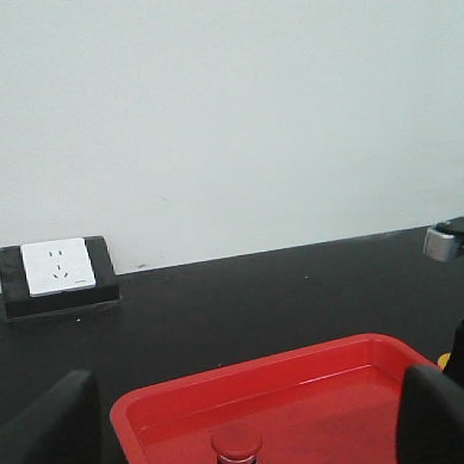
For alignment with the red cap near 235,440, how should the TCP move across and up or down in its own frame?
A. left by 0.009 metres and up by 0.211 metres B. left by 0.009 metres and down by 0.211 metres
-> B.
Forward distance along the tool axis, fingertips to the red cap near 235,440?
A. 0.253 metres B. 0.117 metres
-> A.
